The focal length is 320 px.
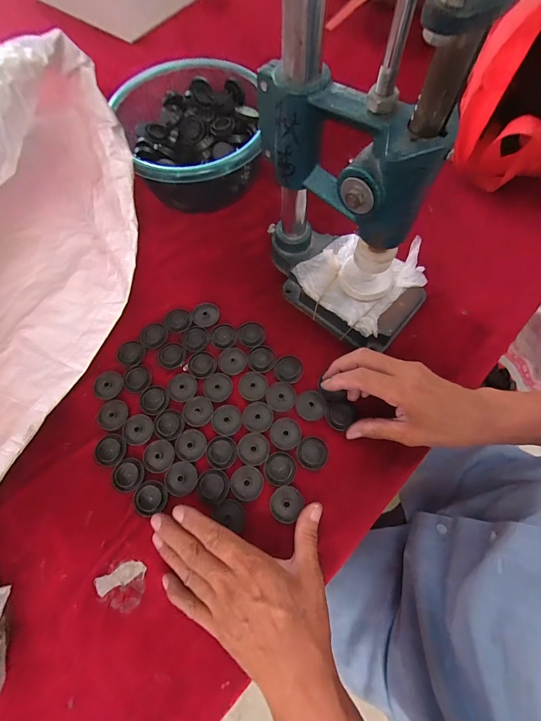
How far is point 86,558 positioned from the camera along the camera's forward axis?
0.308 m

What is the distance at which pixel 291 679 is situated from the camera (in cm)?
22.6

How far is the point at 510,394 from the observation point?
1.005ft

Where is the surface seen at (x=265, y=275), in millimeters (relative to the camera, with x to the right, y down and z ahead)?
(-6, -111, 418)

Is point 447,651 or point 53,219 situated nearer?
point 447,651

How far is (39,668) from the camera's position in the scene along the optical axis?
0.280m

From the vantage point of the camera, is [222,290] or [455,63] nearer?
[455,63]

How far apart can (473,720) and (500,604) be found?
117 mm

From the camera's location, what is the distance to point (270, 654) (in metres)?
0.236

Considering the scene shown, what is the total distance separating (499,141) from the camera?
0.397 meters

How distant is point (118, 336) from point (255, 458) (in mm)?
221

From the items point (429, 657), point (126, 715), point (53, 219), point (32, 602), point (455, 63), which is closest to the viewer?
point (455, 63)

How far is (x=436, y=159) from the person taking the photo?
0.208 m

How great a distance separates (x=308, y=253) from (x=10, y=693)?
51.0 centimetres

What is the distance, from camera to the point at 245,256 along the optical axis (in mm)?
429

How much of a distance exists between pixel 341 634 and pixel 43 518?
381mm

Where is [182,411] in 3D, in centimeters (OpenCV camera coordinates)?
(-9.7, 5.6, 35.3)

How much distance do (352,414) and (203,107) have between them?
0.455 m

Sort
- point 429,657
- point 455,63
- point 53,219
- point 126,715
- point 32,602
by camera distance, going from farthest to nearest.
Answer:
1. point 53,219
2. point 429,657
3. point 32,602
4. point 126,715
5. point 455,63

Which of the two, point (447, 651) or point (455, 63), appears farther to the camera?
point (447, 651)

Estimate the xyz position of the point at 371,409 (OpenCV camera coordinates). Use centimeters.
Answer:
(10.7, 5.2, 34.0)

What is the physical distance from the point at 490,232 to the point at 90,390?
540 millimetres

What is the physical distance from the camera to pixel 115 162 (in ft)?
1.194
